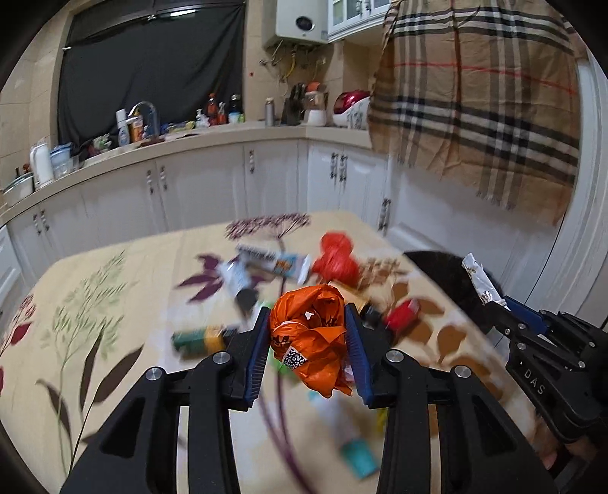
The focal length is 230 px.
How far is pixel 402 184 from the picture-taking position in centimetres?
69.0

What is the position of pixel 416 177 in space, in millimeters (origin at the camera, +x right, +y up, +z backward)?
(336, 240, -632)

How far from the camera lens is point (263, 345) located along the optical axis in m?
0.09

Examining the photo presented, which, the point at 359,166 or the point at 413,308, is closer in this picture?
the point at 413,308

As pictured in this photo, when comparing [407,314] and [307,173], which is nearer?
[407,314]

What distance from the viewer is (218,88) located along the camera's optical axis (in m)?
1.23

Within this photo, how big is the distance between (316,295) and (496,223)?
57.0 cm

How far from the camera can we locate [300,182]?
4.106 ft

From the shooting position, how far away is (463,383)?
5.4 cm

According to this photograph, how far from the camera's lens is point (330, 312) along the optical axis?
0.11 metres

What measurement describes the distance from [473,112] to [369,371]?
0.58 metres

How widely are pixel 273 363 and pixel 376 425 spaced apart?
0.11 metres

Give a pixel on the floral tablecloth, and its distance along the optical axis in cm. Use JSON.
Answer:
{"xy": [113, 304], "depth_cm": 23.8}

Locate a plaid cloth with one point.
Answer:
(483, 99)

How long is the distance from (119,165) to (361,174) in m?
1.07

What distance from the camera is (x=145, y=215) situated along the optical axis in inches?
36.52

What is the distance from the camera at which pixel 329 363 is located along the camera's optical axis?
9.5cm

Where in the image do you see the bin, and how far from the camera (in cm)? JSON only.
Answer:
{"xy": [448, 274], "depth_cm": 51.0}

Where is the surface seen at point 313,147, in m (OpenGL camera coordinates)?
(0.032, 0.558, -1.114)

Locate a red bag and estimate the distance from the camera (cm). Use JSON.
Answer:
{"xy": [336, 260], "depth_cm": 27.2}

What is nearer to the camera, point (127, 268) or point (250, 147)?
point (127, 268)

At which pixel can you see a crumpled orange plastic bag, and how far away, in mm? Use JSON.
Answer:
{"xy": [310, 342], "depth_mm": 96}
